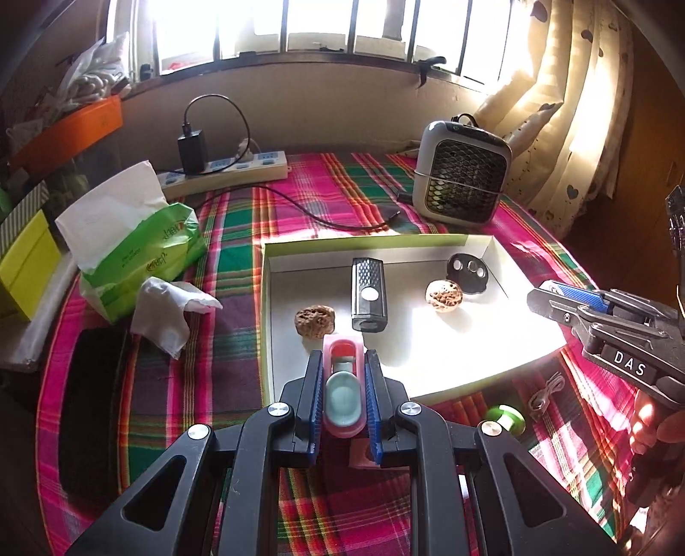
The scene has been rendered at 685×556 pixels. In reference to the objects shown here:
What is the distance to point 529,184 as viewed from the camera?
0.58 m

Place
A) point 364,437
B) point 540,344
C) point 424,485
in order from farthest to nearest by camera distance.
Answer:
point 540,344 > point 364,437 > point 424,485

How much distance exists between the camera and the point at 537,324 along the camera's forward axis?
19.6 centimetres

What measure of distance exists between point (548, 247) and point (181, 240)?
496 millimetres

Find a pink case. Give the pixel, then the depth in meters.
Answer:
(343, 385), 0.098 meters

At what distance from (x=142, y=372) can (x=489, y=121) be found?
2.358 feet

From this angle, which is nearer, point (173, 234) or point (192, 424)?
point (192, 424)

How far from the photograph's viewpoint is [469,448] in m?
0.06

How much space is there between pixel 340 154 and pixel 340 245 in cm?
33.8

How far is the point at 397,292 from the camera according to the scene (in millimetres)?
231

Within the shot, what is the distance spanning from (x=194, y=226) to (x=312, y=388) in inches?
8.40

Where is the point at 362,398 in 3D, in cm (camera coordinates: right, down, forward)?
(0.8, 4.2, 9.8)

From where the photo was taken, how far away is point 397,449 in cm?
6.4

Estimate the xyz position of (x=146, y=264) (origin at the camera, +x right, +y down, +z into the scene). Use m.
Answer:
(-0.177, -0.025, 0.191)

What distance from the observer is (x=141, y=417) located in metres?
0.14

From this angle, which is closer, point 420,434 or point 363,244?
point 420,434

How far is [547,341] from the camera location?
0.18 meters

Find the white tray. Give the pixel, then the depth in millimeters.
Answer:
(492, 252), 256 millimeters

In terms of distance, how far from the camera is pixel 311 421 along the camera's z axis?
0.07 meters
